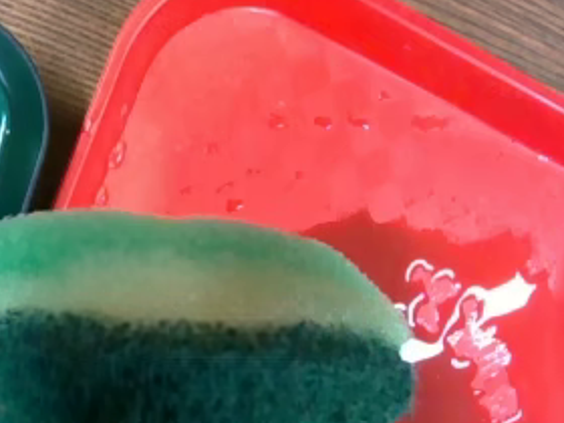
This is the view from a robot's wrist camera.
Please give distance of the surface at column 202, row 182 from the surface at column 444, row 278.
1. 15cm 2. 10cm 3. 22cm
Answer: 2.
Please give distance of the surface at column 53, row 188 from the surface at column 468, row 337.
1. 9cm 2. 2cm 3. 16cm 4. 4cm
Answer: 3.
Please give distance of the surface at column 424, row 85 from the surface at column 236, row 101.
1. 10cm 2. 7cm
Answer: 2.
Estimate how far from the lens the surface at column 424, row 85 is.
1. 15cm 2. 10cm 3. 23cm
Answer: 3.
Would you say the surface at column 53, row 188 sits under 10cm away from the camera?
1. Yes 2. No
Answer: 2.
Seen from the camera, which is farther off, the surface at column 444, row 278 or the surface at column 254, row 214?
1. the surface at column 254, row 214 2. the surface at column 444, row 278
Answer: 2.
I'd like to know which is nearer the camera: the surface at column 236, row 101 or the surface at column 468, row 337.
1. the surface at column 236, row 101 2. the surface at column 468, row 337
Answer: 1.
